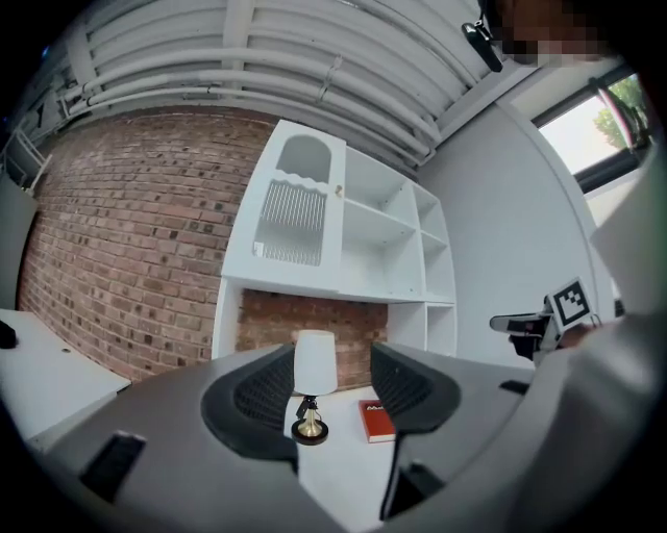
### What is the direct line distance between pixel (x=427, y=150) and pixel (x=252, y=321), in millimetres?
1783 millimetres

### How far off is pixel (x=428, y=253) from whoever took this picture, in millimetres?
892 millimetres

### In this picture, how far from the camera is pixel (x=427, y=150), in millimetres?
1082 millimetres

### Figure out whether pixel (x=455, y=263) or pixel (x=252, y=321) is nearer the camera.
pixel (x=252, y=321)

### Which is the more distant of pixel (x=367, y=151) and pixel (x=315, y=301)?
pixel (x=367, y=151)

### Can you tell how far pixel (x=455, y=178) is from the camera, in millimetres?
1061 millimetres

